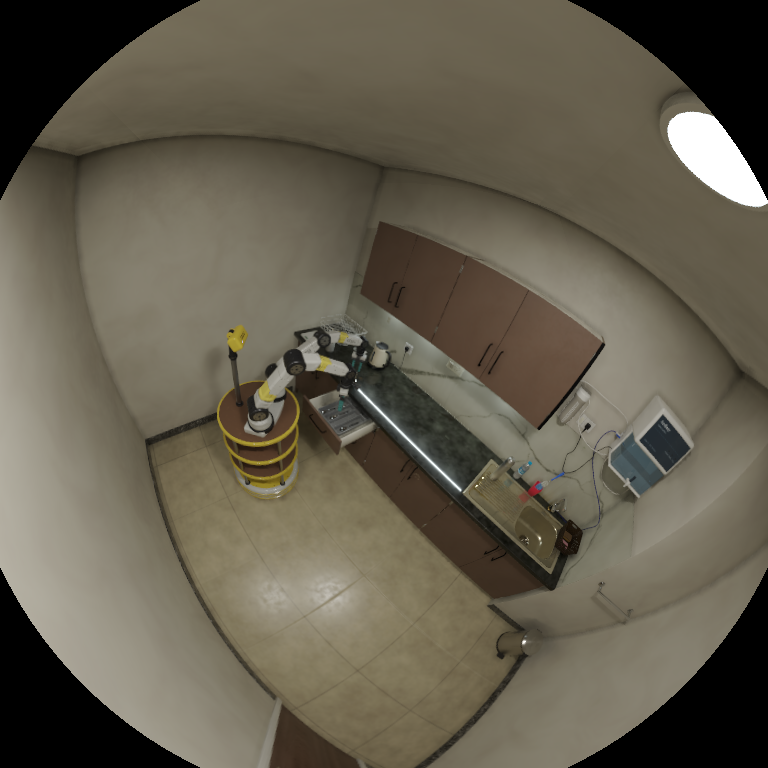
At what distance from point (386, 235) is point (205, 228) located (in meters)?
1.327

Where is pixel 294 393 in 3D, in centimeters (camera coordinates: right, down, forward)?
(-108.3, 11.5, 297.6)

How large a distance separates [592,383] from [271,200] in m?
2.533

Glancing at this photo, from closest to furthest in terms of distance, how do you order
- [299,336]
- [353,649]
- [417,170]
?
[353,649] → [417,170] → [299,336]

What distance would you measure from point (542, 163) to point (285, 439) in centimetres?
208.2

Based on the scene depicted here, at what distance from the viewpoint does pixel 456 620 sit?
57.32 inches

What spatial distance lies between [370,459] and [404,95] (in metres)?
2.355

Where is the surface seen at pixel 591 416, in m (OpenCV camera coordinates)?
(1.354, 0.212, 1.282)

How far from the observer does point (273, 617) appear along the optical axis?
1197mm

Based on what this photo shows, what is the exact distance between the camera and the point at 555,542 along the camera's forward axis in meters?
1.344

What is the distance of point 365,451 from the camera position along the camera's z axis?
2222 millimetres

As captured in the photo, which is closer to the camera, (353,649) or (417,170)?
(353,649)

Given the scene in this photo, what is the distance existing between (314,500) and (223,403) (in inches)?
46.06

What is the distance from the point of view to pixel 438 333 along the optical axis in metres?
1.660

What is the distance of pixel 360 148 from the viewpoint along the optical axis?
3.979 feet

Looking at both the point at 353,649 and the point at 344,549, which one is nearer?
the point at 353,649

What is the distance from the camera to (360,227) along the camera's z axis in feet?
6.975

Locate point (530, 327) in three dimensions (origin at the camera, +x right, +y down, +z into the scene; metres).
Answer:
(0.790, -0.305, 1.206)

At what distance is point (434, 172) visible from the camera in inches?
57.14

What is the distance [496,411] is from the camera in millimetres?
1815

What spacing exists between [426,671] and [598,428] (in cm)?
223.4

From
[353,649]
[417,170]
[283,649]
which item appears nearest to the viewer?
[283,649]
